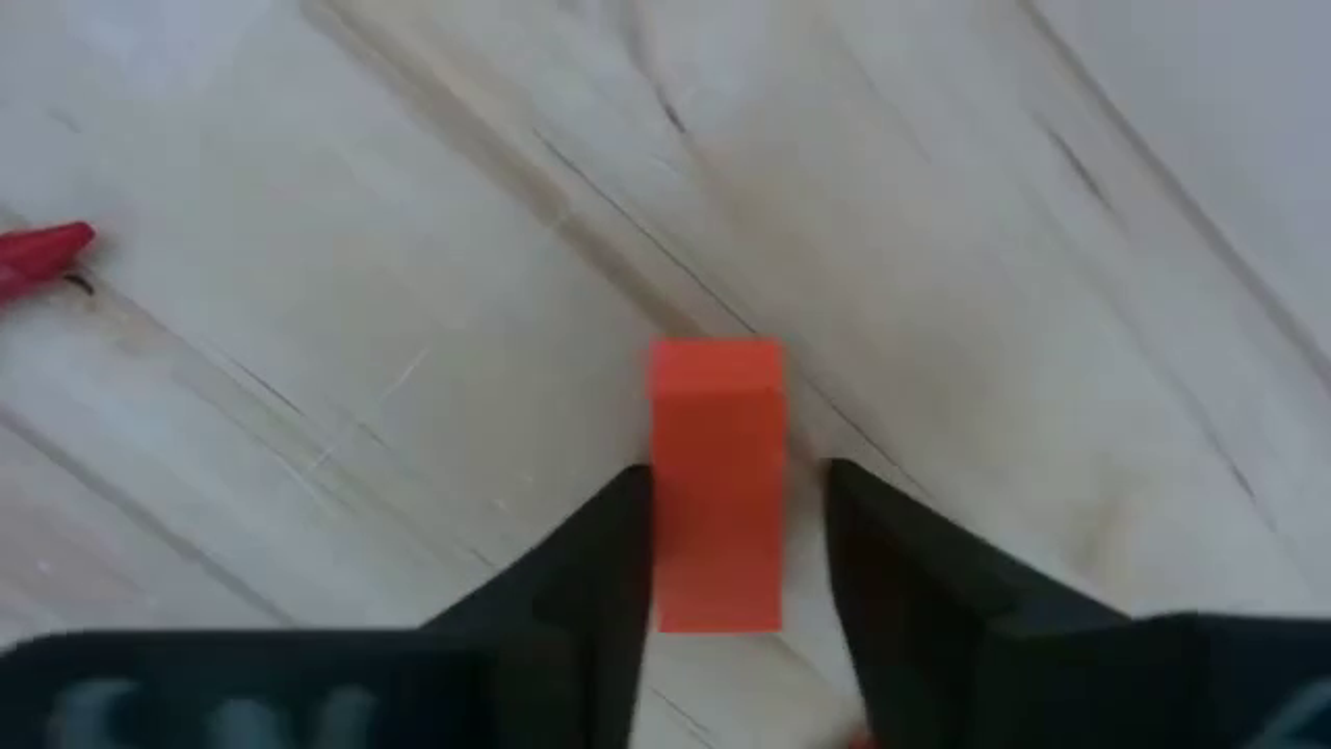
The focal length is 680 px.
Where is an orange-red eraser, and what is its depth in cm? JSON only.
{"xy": [718, 385], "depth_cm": 8.6}
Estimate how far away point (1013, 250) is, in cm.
9.4
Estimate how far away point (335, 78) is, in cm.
8.7
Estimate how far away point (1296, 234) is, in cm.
9.4
